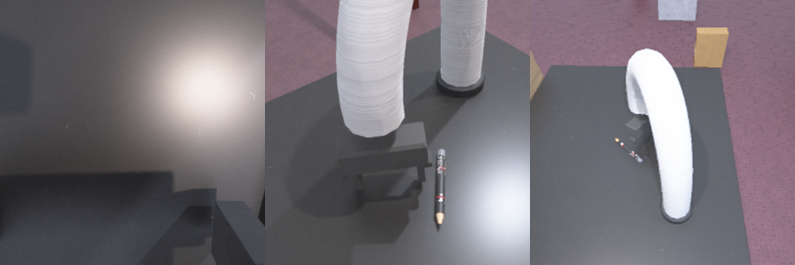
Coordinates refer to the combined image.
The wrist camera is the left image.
**Question:** So how far away from us is pixel (162, 135) in this picture? Round it. Write numbers in words.
**Answer:** Four inches.

**Question:** So how far away from us is pixel (30, 68) in this picture? Round it. Write numbers in words.
**Answer:** Four inches.

**Question:** So how far away from us is pixel (130, 246) in this picture? Round it. Write numbers in words.
**Answer:** Five inches.

